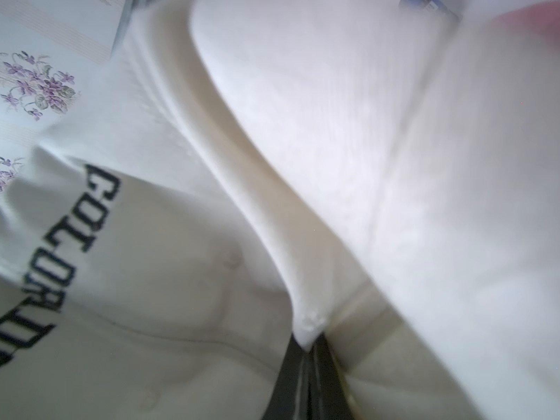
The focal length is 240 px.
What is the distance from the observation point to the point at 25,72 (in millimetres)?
518

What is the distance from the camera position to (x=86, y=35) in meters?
0.521

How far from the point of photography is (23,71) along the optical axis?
0.517m

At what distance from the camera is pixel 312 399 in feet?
0.209

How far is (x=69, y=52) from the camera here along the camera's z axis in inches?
20.65

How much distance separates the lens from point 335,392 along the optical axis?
6.4cm

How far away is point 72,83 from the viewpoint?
54.6cm

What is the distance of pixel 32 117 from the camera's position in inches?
21.64

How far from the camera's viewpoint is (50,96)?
0.544 m
